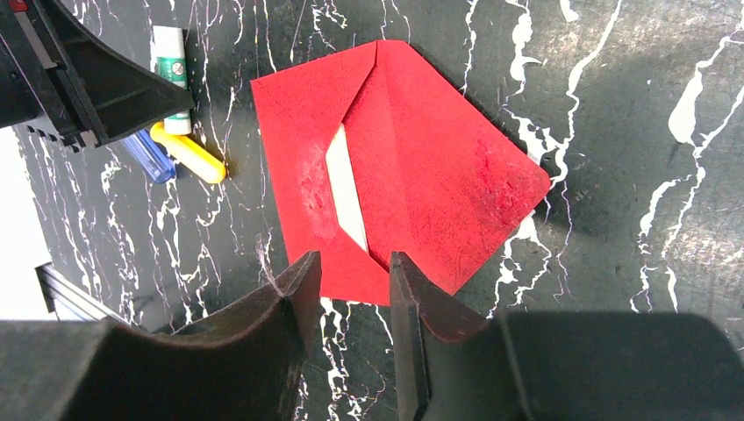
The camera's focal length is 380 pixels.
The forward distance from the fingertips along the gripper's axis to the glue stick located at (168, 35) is 20 centimetres.
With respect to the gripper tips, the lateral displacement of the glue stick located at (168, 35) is 14 centimetres to the left.
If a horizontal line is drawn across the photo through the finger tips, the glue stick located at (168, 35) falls above it.
